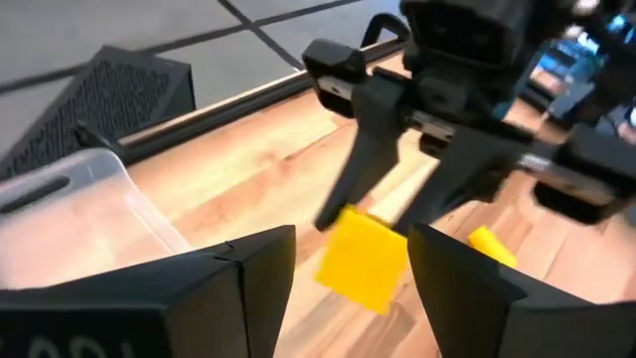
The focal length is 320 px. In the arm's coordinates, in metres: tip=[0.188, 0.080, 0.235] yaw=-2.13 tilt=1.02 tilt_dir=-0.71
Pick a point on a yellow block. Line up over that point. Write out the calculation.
Yellow block: at (363, 268)
Where the gripper would land: (331, 268)
Offset right in the image ≈ 0.012 m
Offset up in the image ≈ -0.001 m
Image right, in the arm's axes = (cos(yaw), sin(yaw)) = (cos(-2.13), sin(-2.13)) = (-0.531, -0.848)
Image up, in the arm's axes = (-sin(yaw), cos(yaw)) = (0.848, -0.531)
Move = offset right · image right + offset up · image up = 0.012 · (-0.531, -0.848) + (-0.001) · (0.848, -0.531) = (-0.007, -0.010) m
Target = tip + move = (0.188, 0.080) + (-0.007, -0.010) = (0.181, 0.070) m
Length of the move = √((-0.007)² + (-0.010)²) = 0.012 m
Lined up before moving (within 0.02 m)? 0.012 < 0.02, so yes
